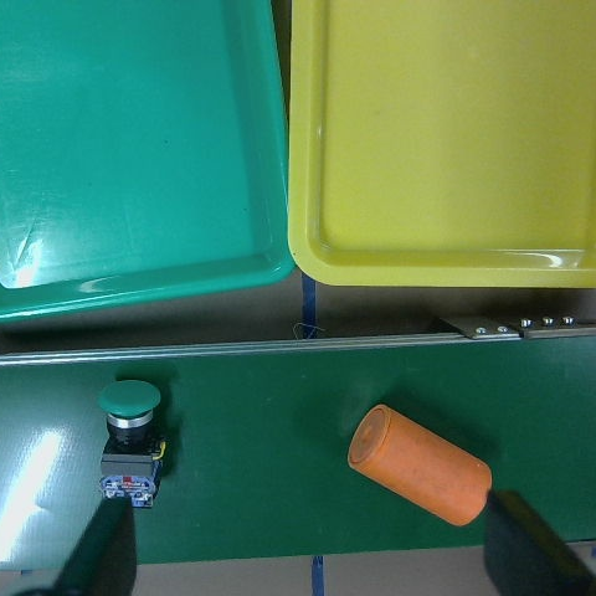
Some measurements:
**Question:** What is the longest measurement of the green button @ 127,397 in cm? Number only.
**Answer:** 3.8

**Question:** What's the depth to the green button @ 127,397 in cm? Number only.
**Answer:** 37.0

